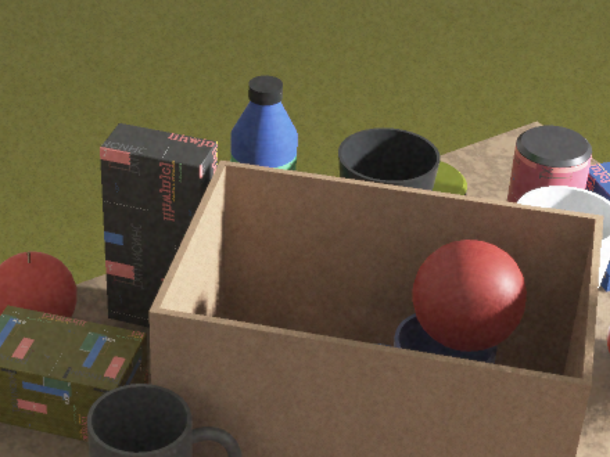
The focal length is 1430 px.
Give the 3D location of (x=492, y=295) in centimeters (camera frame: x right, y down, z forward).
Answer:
(13.5, 4.8, 104.0)

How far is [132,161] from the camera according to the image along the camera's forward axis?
1.139 meters

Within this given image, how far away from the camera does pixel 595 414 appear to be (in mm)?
1173

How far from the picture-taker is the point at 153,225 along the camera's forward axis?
116.9 cm

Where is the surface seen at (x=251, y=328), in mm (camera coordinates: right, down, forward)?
(-36, 69, 975)

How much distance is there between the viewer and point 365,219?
44.99 inches

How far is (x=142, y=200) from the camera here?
1158mm

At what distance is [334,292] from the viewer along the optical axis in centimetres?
119.1

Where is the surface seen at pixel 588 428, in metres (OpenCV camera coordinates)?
(0.226, 0.160, 1.159)

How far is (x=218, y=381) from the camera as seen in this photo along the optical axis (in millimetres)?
1009

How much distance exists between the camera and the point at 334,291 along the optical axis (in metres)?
1.190

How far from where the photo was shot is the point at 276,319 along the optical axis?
122.0 cm

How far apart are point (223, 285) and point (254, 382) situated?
0.219 metres

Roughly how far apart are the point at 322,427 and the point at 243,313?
23.1 centimetres
